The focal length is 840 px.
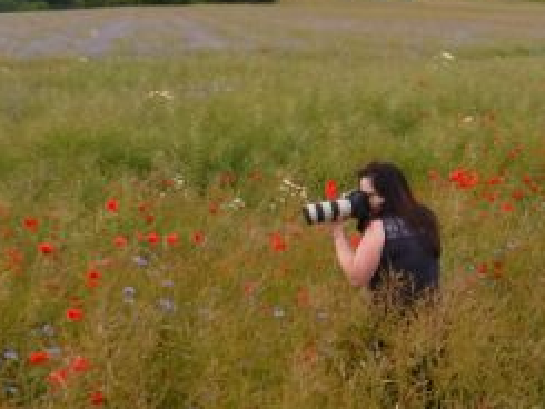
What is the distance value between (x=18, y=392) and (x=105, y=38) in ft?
65.7

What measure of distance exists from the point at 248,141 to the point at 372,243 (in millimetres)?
4271

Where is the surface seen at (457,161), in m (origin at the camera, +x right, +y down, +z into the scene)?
(1.78, -0.42, 7.96)

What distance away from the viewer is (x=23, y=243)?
17.4 ft

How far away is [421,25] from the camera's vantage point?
1272 inches

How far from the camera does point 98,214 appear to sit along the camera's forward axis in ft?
18.2

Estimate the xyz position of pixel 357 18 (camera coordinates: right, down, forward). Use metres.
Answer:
(3.62, -7.88, 35.58)

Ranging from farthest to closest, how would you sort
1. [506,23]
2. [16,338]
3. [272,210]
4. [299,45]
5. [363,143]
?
1. [506,23]
2. [299,45]
3. [363,143]
4. [272,210]
5. [16,338]

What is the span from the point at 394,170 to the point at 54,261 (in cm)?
194

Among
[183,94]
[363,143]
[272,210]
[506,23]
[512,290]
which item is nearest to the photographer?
[512,290]

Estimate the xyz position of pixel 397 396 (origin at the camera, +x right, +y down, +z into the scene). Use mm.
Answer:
(534, 824, 3536)

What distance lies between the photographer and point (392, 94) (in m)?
10.5

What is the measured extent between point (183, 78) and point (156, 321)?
32.1ft

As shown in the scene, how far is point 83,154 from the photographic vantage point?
784 centimetres

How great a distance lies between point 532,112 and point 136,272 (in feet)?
23.2

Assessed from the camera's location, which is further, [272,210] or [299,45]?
[299,45]

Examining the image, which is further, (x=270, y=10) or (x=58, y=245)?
(x=270, y=10)

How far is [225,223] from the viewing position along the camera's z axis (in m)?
5.79

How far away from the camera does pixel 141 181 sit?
280 inches

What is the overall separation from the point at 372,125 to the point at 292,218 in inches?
113

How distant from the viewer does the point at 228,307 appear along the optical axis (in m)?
4.22

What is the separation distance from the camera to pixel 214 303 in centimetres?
421

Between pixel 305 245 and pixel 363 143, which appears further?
pixel 363 143
